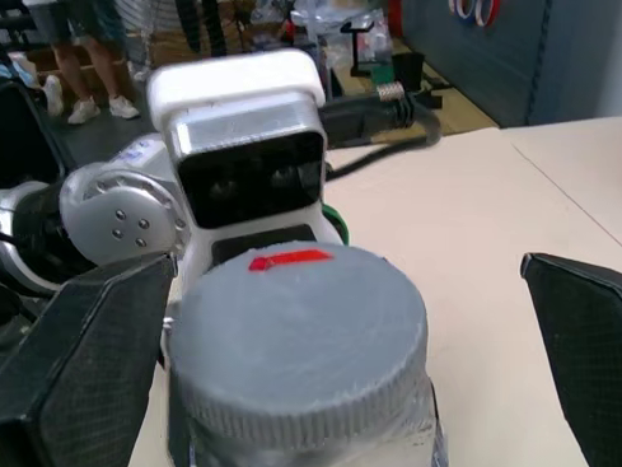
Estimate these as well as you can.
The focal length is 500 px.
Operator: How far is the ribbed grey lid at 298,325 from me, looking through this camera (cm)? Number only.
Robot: 8.7
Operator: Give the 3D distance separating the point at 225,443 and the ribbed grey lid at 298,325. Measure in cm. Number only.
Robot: 2.2
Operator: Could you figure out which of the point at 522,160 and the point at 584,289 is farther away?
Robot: point at 522,160
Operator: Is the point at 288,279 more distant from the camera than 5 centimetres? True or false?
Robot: true
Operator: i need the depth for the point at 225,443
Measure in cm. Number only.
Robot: 7.9
